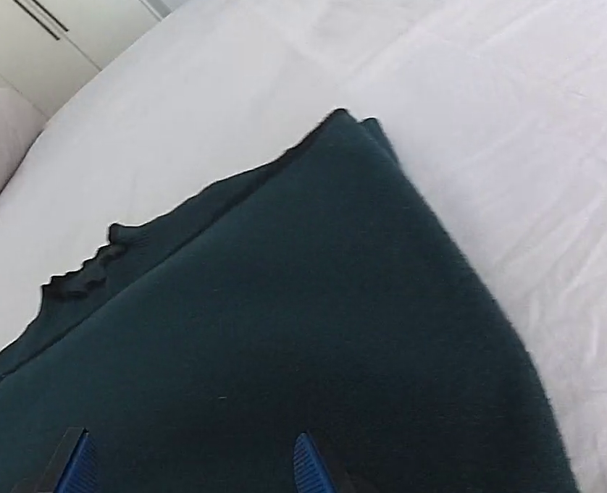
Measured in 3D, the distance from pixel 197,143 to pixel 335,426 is 312 mm.
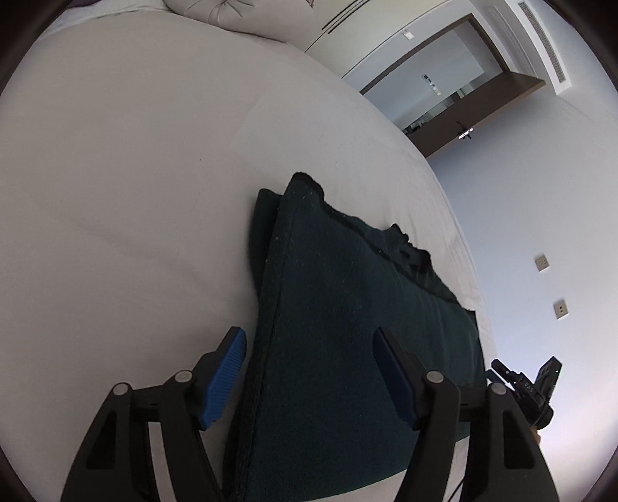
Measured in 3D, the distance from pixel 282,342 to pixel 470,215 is 1916 mm.
